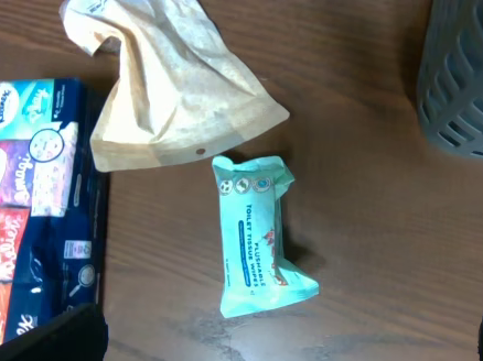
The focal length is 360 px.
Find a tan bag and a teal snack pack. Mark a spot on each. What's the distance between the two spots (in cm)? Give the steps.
Tan bag: pixel (190, 105), depth ≈ 29.5 cm
Teal snack pack: pixel (266, 285), depth ≈ 25.9 cm
Difference in the image plane ≈ 15.4 cm
Depth difference = 29.5 - 25.9 = 3.6 cm
Straight-line distance = √(difference in the image plane² + depth difference²) = √(15.4² + 3.6²) = 15.8 cm
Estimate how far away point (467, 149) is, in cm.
26.6
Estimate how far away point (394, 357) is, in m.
0.29
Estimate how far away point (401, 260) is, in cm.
29.8
